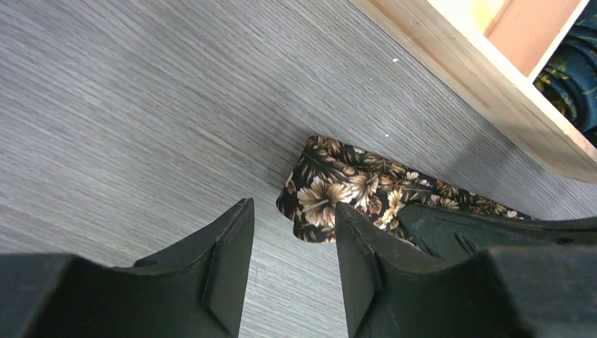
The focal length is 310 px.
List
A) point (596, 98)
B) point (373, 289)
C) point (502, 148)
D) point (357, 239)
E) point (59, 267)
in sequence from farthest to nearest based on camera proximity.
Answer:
point (502, 148)
point (596, 98)
point (357, 239)
point (373, 289)
point (59, 267)

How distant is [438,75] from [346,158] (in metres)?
0.077

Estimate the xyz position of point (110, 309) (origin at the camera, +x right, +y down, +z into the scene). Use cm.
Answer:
(-2.6, 1.9, 4.1)

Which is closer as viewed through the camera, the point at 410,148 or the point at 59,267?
the point at 59,267

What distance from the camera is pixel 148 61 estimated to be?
0.500 feet

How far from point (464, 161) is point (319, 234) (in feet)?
0.402

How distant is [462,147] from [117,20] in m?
0.218

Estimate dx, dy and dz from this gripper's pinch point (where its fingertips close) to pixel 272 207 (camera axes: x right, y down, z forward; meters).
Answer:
(-0.014, 0.005, 0.040)

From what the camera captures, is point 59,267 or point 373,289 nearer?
point 59,267

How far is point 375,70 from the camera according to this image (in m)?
0.180

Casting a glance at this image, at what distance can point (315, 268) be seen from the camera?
0.209m

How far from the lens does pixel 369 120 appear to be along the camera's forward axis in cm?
18.8

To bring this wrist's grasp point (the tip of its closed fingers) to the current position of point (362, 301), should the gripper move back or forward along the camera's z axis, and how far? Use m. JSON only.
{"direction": "back", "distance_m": 0.066}

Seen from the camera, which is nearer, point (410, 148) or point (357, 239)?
point (357, 239)

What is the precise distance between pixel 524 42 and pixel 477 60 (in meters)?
0.040

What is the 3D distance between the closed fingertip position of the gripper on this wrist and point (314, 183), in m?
0.020

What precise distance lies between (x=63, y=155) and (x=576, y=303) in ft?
0.642

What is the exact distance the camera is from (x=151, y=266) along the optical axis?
68 mm

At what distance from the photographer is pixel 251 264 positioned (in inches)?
7.74

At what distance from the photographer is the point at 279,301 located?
8.25 inches

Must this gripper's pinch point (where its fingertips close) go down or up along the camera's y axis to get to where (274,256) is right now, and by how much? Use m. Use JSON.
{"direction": "down", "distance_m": 0.038}

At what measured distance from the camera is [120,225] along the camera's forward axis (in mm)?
171

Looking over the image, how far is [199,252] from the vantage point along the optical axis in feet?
0.272

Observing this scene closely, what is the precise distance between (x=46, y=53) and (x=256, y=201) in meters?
0.127

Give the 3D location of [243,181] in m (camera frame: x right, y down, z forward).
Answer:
(-0.032, 0.006, 0.180)

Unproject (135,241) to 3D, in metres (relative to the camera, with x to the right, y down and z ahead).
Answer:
(-0.095, 0.041, 0.176)

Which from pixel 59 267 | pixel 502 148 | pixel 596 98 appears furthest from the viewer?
pixel 502 148
